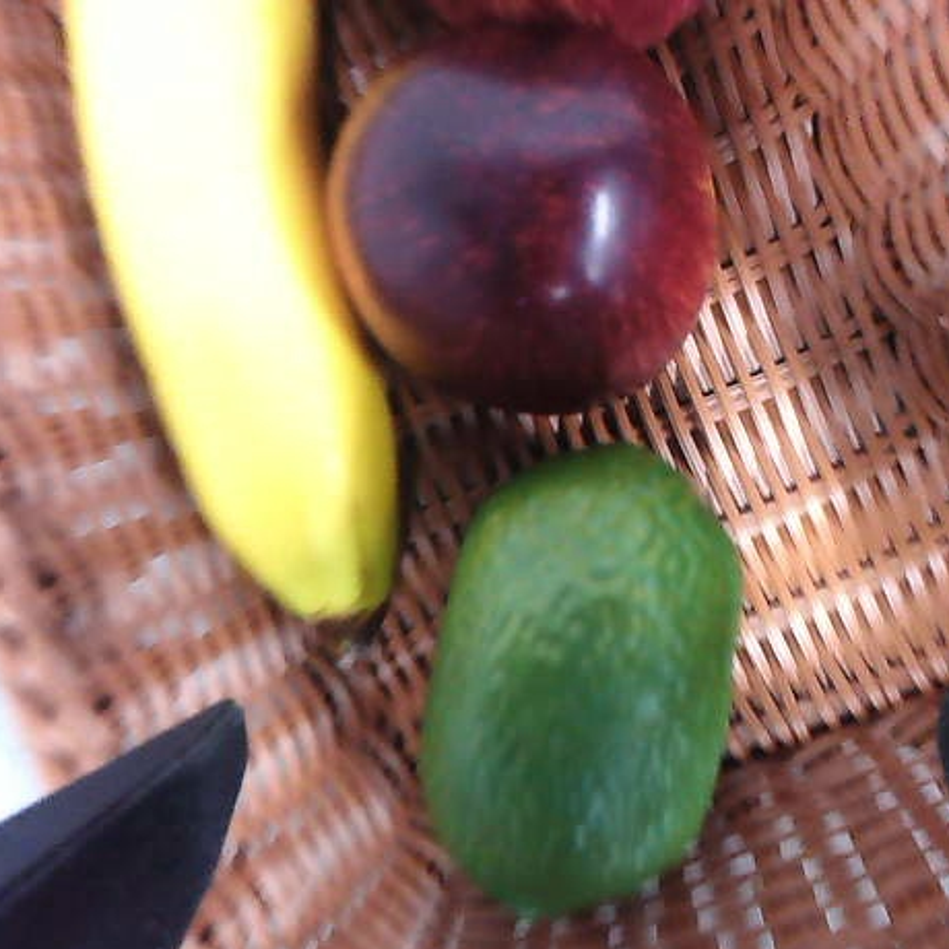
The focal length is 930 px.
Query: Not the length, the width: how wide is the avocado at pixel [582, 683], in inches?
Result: 2.0 inches
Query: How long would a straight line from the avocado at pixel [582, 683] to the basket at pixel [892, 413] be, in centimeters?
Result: 8.8 centimeters
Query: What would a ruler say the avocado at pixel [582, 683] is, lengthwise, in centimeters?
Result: 7.9 centimeters
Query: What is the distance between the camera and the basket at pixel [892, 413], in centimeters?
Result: 18.6 centimeters
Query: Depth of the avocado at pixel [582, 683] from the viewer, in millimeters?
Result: 141 millimeters
